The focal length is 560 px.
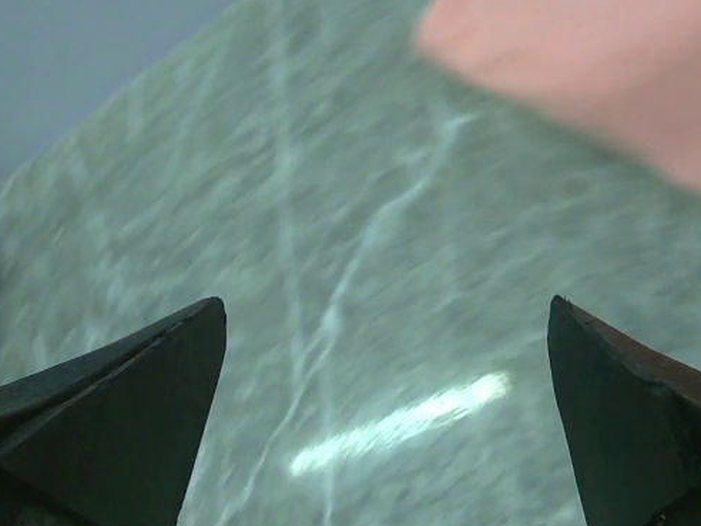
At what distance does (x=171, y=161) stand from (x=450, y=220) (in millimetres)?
241

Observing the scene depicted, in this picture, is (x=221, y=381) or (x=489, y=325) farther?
(x=221, y=381)

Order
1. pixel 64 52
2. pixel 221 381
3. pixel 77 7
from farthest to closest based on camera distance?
pixel 64 52, pixel 77 7, pixel 221 381

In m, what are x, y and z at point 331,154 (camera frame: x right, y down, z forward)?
(-0.012, -0.072, 0.371)

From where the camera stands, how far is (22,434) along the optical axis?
0.252 feet

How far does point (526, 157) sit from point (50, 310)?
1.335ft

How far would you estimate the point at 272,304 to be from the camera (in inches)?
14.73

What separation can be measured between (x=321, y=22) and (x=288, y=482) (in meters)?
0.308

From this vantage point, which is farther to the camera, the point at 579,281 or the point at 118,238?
the point at 118,238

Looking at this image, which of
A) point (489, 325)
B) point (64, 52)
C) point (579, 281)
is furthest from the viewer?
point (64, 52)

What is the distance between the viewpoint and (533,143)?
0.302 meters

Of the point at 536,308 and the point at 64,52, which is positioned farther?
the point at 64,52

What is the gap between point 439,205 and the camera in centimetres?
32.5

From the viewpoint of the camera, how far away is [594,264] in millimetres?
275

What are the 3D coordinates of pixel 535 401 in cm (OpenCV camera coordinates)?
(9.4, 7.0, 28.0)

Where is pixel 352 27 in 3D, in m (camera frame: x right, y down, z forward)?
(0.002, -0.162, 0.381)

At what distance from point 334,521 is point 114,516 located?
251 millimetres

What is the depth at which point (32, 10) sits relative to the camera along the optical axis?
411 mm

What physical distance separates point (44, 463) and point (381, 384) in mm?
254

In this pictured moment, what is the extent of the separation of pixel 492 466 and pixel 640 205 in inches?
6.03

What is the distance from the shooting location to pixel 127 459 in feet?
0.341

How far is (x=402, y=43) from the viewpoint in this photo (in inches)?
14.07

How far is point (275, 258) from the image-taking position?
37.9cm
